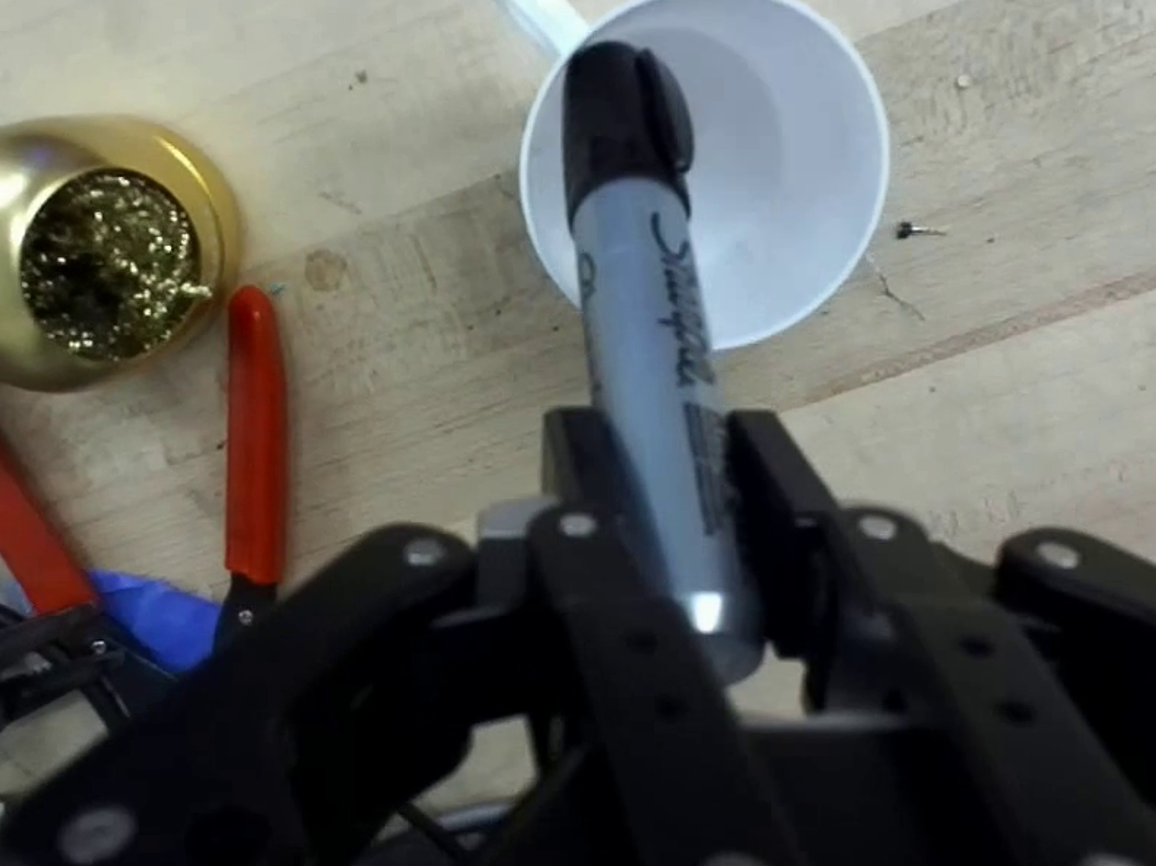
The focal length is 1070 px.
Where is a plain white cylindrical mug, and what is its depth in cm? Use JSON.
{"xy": [763, 258], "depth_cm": 23.3}
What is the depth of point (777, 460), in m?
0.15
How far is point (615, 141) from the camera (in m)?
0.19
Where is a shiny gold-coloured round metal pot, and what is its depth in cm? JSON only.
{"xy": [28, 160], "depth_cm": 24.3}
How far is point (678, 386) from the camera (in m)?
0.16
